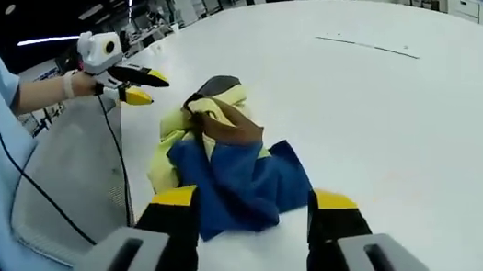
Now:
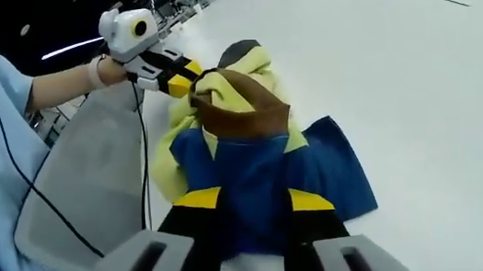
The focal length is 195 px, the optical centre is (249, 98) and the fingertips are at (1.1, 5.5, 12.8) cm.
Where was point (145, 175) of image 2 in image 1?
[124, 173]
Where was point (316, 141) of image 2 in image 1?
[278, 155]
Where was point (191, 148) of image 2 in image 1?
[189, 154]
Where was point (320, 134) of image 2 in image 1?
[279, 153]
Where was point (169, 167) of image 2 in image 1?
[165, 168]
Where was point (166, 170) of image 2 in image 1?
[163, 170]
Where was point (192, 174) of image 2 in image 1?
[187, 173]
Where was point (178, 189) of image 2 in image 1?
[171, 183]
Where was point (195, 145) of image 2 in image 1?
[193, 152]
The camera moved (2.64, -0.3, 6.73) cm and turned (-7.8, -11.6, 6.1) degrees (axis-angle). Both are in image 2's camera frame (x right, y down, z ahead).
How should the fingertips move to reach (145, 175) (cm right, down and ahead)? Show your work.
Match in image 1: (124, 173)
Lens distortion: too large to triangulate
Estimated depth ≈ 23.6 cm
Right of the camera ≈ -15.0 cm
Down from the camera ≈ 11.1 cm
From the fingertips = (right, down, depth) − fingertips = (-15.0, 11.1, 23.6) − (1.1, 5.5, 12.8) = (-16.1, 5.6, 10.8) cm
Between the fingers? no
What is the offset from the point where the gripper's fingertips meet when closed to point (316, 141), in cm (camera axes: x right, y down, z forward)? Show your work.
Match in image 1: (278, 155)
Lens distortion: too large to triangulate
Estimated depth ≈ 13.8 cm
Right of the camera ≈ 5.0 cm
Down from the camera ≈ 3.2 cm
From the fingertips = (right, down, depth) − fingertips = (5.0, 3.2, 13.8) − (1.1, 5.5, 12.8) = (3.9, -2.3, 1.0) cm
Between the fingers? no
